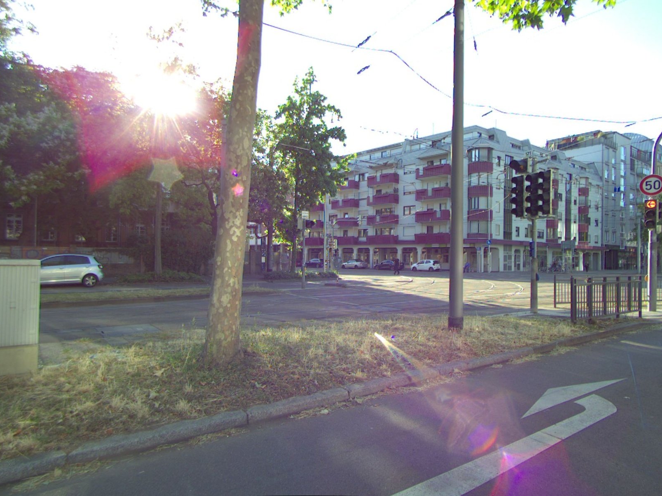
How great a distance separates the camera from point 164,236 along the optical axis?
25722 mm

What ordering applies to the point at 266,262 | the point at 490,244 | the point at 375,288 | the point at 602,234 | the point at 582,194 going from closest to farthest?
the point at 375,288 → the point at 266,262 → the point at 490,244 → the point at 582,194 → the point at 602,234

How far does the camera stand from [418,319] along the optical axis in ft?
27.3

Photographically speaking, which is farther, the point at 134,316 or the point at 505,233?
the point at 505,233

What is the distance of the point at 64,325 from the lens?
323 inches

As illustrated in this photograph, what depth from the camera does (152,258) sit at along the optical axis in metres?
25.9

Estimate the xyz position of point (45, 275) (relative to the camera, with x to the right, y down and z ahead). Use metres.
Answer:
(-13.06, 1.19, 17.95)

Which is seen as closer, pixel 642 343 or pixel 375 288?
pixel 642 343

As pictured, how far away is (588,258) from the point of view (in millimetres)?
70407

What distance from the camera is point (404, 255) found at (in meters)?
61.5

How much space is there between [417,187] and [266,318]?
154 feet

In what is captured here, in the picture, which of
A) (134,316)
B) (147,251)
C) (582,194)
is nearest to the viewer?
(134,316)

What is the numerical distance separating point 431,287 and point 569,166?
59141 mm

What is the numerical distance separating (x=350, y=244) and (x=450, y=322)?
57.1 m

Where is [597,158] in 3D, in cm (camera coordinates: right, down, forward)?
(4603, -1499, 7318)

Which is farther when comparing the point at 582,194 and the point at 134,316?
the point at 582,194

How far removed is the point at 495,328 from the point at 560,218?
6554cm

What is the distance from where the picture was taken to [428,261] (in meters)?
52.2

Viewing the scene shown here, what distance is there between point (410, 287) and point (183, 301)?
10.7m

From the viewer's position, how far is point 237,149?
14.8ft

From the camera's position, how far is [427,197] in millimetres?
54947

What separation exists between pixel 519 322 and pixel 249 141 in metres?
6.25

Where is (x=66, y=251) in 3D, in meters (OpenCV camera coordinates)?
(-12.51, 0.13, 18.66)
